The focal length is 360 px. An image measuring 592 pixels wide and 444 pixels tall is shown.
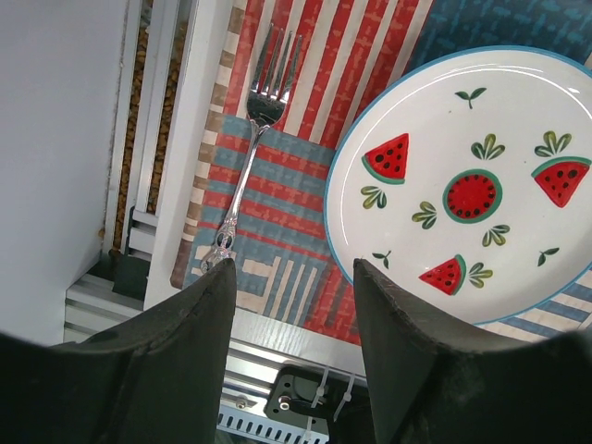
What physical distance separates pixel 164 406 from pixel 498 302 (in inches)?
11.38

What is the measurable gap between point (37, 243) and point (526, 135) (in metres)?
0.360

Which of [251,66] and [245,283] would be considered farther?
[245,283]

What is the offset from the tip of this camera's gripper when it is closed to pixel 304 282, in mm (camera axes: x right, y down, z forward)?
(7, 32, 157)

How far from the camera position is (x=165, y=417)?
0.071m

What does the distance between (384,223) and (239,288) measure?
0.133m

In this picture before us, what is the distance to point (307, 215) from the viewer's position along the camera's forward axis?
282 mm

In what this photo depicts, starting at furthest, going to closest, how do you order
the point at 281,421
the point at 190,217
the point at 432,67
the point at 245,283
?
the point at 281,421 → the point at 245,283 → the point at 190,217 → the point at 432,67

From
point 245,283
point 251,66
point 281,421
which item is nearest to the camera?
point 251,66

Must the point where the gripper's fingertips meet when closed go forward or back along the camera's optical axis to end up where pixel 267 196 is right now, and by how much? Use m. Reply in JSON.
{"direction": "forward", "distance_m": 0.129}

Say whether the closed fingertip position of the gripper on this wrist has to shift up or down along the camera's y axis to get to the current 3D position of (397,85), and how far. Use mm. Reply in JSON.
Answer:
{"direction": "up", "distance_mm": 102}

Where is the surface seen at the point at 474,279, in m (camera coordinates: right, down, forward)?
(0.140, 0.046, 0.287)

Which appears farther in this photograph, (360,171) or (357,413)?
(357,413)

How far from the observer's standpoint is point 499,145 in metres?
0.244

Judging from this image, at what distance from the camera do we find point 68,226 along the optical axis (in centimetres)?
30.4

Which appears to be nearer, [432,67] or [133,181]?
[432,67]

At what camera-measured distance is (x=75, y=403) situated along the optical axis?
0.048 m

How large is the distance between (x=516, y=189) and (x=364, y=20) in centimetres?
15.7

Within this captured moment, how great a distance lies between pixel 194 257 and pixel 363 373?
0.649ft

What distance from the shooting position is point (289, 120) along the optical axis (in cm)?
25.4

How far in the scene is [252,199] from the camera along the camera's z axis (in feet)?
0.918

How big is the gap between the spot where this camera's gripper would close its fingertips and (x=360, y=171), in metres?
0.128

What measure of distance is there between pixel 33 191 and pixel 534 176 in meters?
0.349

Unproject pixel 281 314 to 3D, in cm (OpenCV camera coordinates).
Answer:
(-1.5, 8.1, 31.5)

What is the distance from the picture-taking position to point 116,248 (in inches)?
14.47

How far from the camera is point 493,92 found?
0.749 ft

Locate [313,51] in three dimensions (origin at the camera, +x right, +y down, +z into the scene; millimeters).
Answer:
(9, -112, 234)
